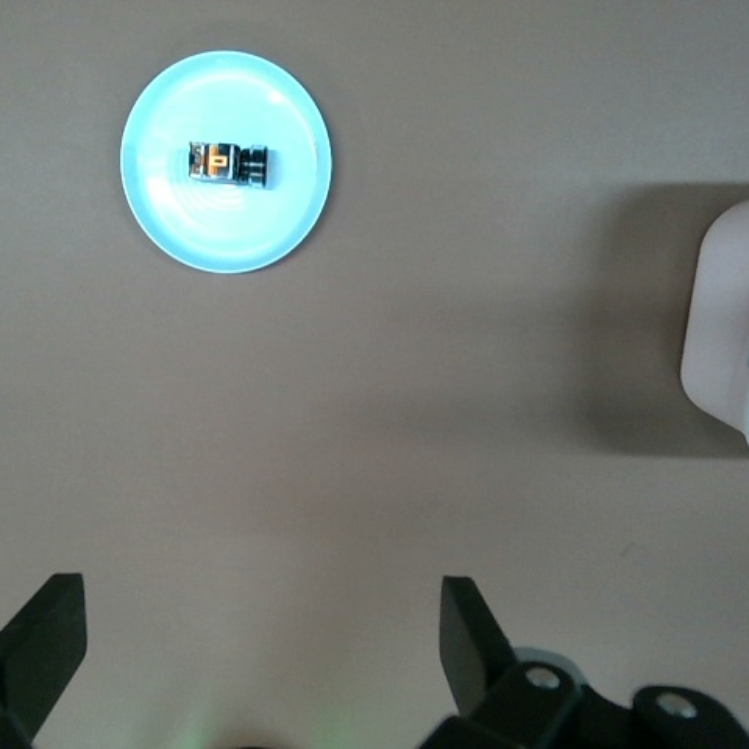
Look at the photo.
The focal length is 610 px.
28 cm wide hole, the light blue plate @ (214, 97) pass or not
Yes
